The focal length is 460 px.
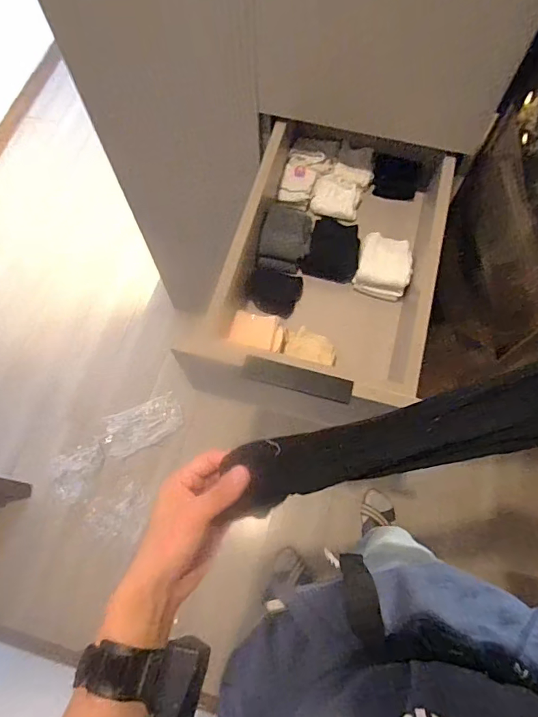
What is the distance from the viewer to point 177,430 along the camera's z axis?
1496mm

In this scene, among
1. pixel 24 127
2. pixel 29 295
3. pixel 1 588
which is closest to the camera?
pixel 1 588

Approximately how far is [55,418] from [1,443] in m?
0.189

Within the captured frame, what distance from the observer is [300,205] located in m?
0.865

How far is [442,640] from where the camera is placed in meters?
0.381

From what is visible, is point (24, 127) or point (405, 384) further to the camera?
point (24, 127)

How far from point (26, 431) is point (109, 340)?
1.348ft

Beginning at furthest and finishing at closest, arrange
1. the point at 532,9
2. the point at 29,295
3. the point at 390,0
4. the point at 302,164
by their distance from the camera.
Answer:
the point at 29,295, the point at 302,164, the point at 390,0, the point at 532,9

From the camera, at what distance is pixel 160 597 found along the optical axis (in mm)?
379

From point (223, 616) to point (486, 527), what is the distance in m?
0.793

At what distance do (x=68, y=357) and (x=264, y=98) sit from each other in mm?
1186

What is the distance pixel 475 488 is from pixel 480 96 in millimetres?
1067

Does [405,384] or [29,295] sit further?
[29,295]

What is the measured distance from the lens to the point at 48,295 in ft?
5.527

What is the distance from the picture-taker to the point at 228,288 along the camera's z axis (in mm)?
680

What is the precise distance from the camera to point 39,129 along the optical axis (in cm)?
190.4

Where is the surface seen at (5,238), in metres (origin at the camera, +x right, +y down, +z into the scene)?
(-1.006, -0.458, 1.739)

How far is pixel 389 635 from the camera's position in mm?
381

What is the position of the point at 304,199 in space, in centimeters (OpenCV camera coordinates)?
(6.8, -30.2, 86.2)

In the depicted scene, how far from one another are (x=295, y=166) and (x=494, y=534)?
3.804ft

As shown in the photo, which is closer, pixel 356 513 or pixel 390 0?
pixel 390 0

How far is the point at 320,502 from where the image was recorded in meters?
1.359

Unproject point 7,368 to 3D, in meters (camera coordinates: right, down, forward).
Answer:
(-0.923, 0.035, 1.609)
